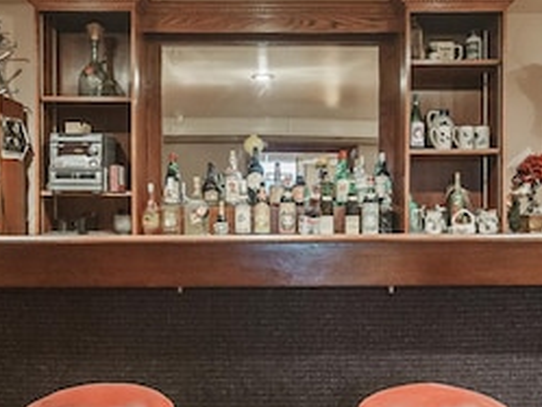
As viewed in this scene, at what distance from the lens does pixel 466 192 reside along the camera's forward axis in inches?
152

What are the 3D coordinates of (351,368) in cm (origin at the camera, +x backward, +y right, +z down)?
(-179, 22, 46)

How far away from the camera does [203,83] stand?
3.94 metres

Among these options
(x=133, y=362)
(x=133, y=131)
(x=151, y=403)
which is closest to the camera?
(x=151, y=403)

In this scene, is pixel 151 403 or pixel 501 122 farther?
pixel 501 122

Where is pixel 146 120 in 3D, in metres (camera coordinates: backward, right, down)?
(-3.90, -0.74, -0.49)

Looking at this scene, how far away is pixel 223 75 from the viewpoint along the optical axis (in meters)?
3.94

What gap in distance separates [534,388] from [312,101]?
2476 mm

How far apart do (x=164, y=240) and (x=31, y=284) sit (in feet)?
1.14

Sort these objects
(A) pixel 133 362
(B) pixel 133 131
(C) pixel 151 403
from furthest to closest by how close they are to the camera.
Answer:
(B) pixel 133 131 → (A) pixel 133 362 → (C) pixel 151 403

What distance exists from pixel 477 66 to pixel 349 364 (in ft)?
7.72

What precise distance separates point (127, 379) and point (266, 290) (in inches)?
18.0

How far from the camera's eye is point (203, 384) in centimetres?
179

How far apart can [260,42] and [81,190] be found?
137 centimetres

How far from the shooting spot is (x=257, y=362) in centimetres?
179

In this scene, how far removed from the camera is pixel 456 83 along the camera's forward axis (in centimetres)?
394

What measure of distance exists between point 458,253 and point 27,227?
123 inches

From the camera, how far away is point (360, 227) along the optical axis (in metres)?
3.71

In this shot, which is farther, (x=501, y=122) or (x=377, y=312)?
(x=501, y=122)

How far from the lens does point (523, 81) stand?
407 cm

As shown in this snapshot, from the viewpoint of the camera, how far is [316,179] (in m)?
3.84

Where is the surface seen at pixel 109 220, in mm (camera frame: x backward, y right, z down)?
(-3872, -959, 109)

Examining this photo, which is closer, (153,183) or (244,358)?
(244,358)
